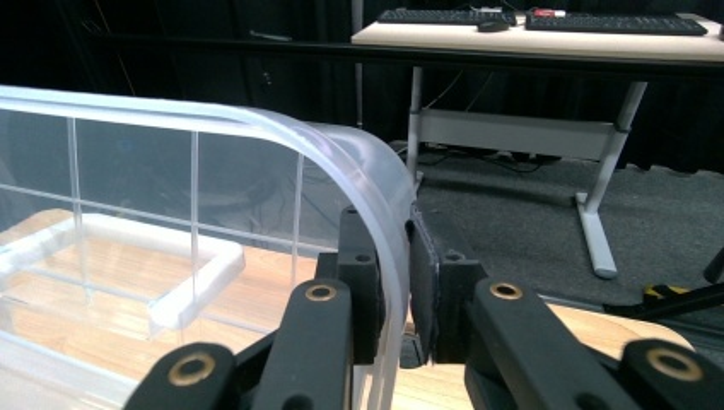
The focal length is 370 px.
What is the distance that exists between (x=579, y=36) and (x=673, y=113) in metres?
1.033

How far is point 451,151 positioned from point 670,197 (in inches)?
39.43

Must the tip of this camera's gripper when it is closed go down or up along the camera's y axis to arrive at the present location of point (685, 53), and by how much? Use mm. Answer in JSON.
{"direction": "up", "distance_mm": 349}

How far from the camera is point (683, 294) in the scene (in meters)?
1.025

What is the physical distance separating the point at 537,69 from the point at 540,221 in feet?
2.679

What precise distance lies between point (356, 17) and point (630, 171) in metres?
1.540

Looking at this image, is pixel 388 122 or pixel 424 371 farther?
pixel 388 122

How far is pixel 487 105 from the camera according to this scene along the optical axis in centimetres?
174.1

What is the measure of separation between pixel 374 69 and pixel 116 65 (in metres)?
1.114

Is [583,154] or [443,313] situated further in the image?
[583,154]

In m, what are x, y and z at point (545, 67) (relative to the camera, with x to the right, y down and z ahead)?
(0.449, -0.335, 0.899)

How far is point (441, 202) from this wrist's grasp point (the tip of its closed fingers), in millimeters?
1586

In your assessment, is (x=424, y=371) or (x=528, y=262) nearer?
(x=424, y=371)

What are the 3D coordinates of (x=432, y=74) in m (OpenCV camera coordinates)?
(0.322, -0.587, 1.666)

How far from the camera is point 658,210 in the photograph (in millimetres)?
1575

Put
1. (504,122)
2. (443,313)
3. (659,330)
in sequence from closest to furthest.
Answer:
1. (443,313)
2. (659,330)
3. (504,122)

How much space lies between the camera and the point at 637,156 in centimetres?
177.5

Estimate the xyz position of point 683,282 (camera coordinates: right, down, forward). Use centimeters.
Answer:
(110.2, 26.6, 125.9)

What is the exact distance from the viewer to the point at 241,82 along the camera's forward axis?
1374 mm

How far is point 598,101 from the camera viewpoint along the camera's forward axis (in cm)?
162.9

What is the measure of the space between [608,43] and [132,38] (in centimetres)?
133.8

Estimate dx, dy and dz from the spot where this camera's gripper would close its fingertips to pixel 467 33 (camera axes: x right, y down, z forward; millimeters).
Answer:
(289, -491, 930)

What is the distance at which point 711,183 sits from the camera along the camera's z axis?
1.724 metres

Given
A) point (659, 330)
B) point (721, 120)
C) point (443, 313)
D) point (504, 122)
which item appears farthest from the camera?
point (721, 120)

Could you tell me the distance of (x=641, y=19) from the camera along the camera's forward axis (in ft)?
3.471

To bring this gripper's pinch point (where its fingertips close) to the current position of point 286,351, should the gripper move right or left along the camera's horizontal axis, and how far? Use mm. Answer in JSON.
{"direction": "left", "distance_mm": 20}

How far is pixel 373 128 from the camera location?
2073 millimetres
